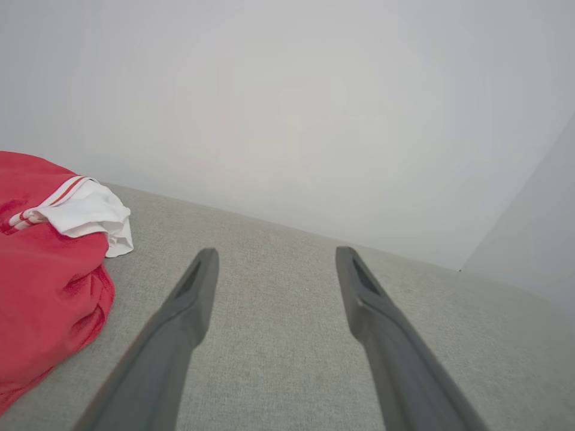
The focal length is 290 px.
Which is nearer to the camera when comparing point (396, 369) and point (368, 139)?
point (396, 369)

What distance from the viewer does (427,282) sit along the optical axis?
0.409 metres

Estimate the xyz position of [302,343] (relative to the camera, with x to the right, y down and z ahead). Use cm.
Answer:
(1.3, 11.7, 27.1)

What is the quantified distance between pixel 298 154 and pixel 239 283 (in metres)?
0.335

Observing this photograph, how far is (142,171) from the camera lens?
0.561m

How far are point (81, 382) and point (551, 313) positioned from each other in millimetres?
584

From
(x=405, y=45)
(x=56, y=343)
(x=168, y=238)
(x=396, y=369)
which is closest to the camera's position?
(x=396, y=369)

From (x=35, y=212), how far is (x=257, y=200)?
1.339ft

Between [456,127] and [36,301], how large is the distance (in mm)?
671

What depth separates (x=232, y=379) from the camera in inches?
9.01

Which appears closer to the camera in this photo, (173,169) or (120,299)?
(120,299)

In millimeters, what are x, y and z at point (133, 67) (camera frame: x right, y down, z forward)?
(-256, -246, 469)

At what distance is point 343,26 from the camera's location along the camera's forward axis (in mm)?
476

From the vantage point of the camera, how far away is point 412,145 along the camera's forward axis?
0.585 m

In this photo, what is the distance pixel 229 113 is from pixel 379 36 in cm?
29.1

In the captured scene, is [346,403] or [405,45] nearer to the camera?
[346,403]

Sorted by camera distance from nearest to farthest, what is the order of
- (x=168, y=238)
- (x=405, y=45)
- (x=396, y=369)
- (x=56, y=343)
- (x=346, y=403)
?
(x=396, y=369)
(x=56, y=343)
(x=346, y=403)
(x=168, y=238)
(x=405, y=45)

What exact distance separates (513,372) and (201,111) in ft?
1.871

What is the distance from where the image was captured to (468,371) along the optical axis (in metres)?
0.292

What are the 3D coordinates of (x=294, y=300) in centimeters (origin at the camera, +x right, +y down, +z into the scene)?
(0.7, 9.0, 31.4)

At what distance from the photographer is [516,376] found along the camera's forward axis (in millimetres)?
304

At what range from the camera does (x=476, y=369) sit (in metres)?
0.298

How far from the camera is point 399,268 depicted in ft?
1.386
